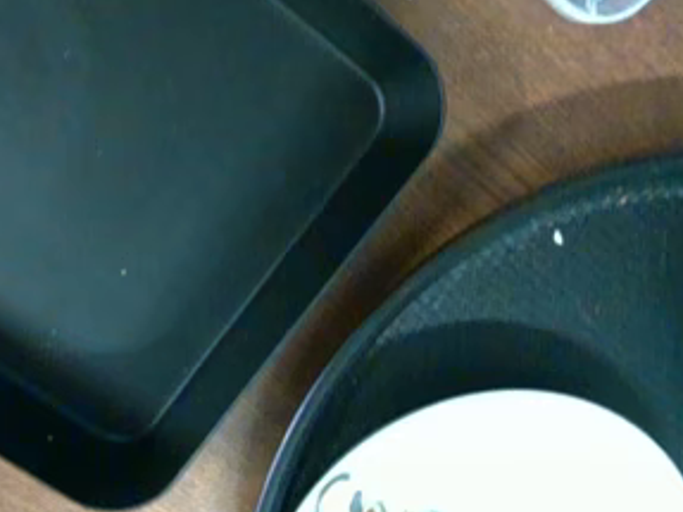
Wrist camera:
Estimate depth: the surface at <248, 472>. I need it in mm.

~303 mm

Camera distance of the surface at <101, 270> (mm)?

~279 mm

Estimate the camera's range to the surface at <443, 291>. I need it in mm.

~304 mm

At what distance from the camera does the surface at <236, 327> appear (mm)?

~290 mm

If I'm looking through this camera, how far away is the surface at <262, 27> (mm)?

~277 mm

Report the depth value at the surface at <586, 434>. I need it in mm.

~310 mm

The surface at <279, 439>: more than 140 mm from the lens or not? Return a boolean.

true

